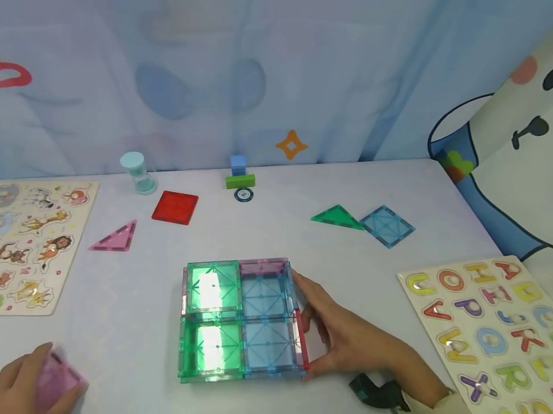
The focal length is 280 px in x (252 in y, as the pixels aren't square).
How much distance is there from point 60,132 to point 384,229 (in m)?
0.64

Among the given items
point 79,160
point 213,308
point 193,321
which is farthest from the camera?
point 79,160

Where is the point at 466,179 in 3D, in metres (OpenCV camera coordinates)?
(0.385, -0.062, 0.629)

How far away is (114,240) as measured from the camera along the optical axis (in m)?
0.47

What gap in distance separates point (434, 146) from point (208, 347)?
0.67 meters

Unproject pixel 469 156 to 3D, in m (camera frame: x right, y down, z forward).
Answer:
(0.401, -0.120, 0.647)

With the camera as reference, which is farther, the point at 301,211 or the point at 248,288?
the point at 301,211

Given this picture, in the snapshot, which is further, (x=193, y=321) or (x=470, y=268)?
(x=470, y=268)

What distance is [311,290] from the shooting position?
1.330ft

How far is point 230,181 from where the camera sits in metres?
0.56

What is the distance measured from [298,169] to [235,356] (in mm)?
428

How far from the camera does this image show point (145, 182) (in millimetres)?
534

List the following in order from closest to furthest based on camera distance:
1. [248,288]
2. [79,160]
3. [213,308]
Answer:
[213,308] → [248,288] → [79,160]

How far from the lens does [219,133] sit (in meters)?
0.54

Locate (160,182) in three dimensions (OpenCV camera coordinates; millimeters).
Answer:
(-250, -61, 568)

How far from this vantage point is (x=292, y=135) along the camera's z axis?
563 millimetres

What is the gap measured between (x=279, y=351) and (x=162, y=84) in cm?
49.4

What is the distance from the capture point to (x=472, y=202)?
609 millimetres

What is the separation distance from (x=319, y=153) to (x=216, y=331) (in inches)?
17.32

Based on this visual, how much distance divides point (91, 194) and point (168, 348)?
14.70 inches

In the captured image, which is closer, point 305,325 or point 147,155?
point 305,325

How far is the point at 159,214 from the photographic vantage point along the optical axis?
1.699 ft

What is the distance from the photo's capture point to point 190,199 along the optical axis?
54.6 centimetres
